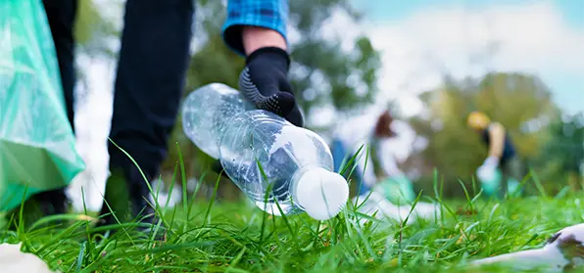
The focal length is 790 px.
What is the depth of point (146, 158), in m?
0.754
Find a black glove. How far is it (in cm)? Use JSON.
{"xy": [267, 87], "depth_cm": 67.4}
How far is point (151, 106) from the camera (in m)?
0.761
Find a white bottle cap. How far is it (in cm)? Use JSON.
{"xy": [321, 193], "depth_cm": 55.9}
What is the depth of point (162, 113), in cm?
77.0
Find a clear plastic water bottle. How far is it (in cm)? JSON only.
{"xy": [265, 154], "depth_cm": 65.7}
